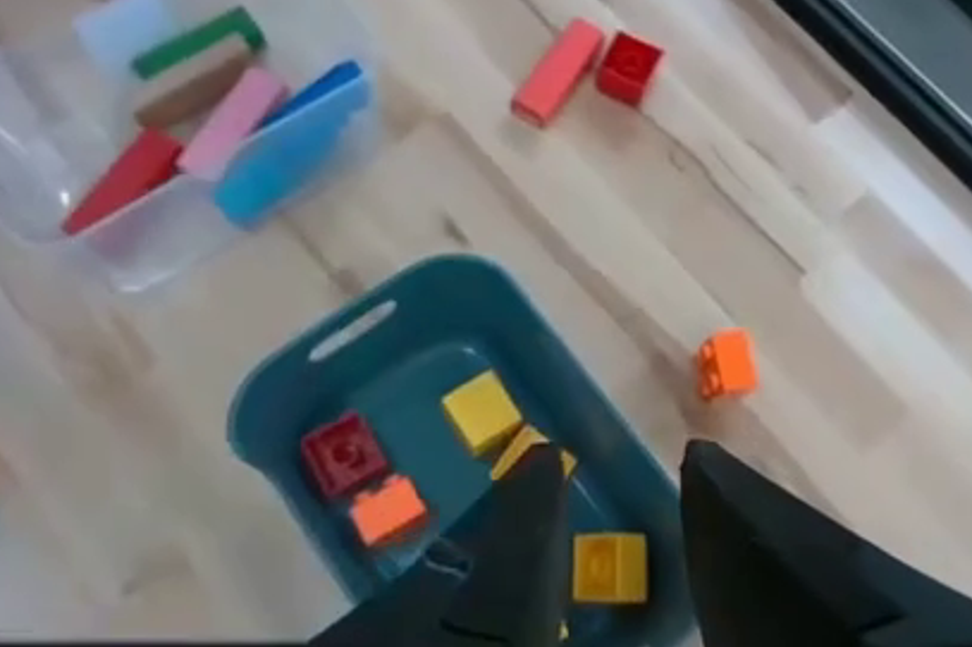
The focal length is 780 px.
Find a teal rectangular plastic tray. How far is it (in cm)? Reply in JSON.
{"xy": [443, 323], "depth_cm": 41.1}
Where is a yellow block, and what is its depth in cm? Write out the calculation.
Position in the image: (607, 555)
Endpoints: (610, 533), (610, 602)
Apparent size = 602 - 533 = 69 px
Actual size ~ 3.3 cm
Depth = focal length * actual size / apparent size = 780 * 3.3 / 69 = 37.3 cm
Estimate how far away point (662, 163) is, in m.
0.483
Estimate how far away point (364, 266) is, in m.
0.446
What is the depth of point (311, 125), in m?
0.413
